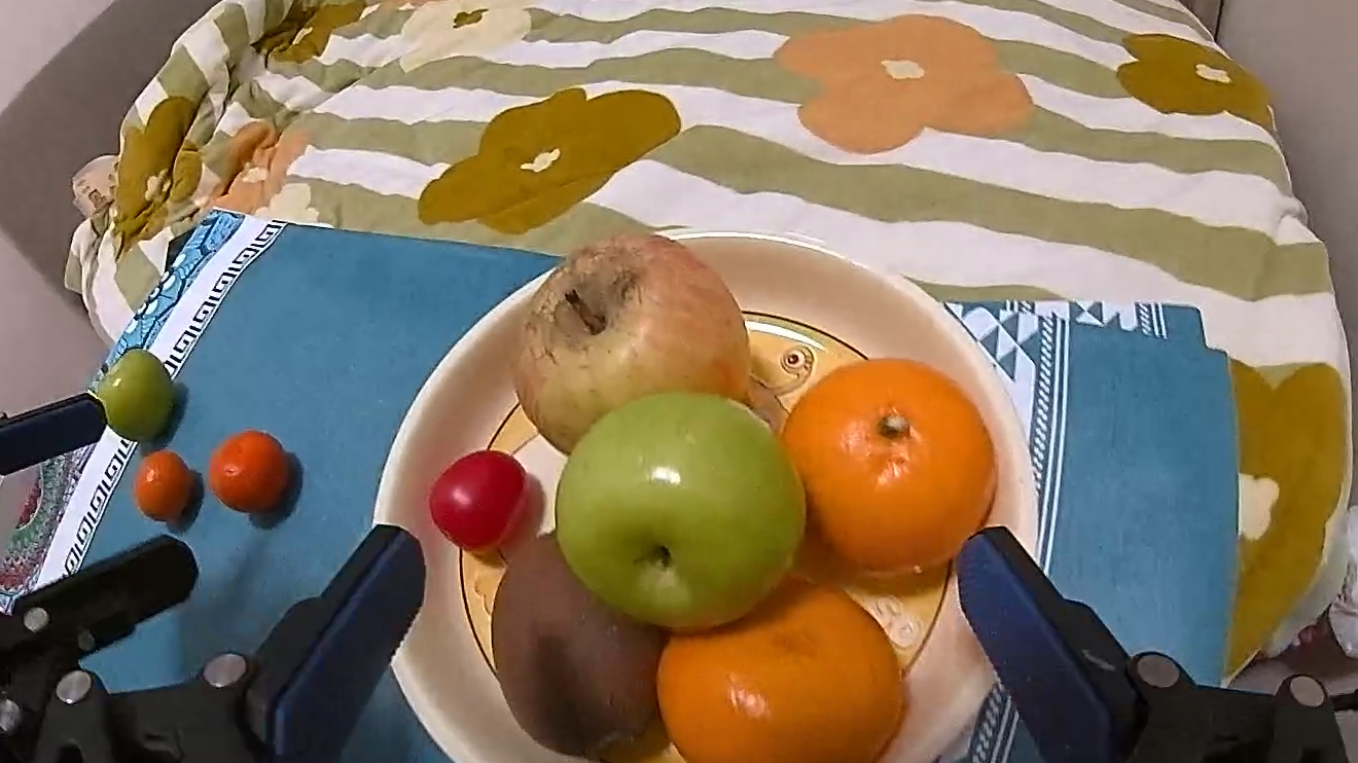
(1) In the real world, how wide is the green apple seen at 683,512?
A. 0.011 metres
B. 0.024 metres
C. 0.052 metres
Solution: C
(2) Of the two, the green apple seen at 683,512 and the big reddish apple seen at 632,337, which one is farther back?
A. the green apple
B. the big reddish apple
Solution: B
(3) From the camera's point of view, is the kiwi seen at 575,646 or the small red fruit seen at 479,499 farther away?
A. the kiwi
B. the small red fruit
Solution: B
(4) How far is the cream plate seen at 904,296 from me, looking through this camera?
A. 0.305 metres
B. 0.195 metres
Solution: B
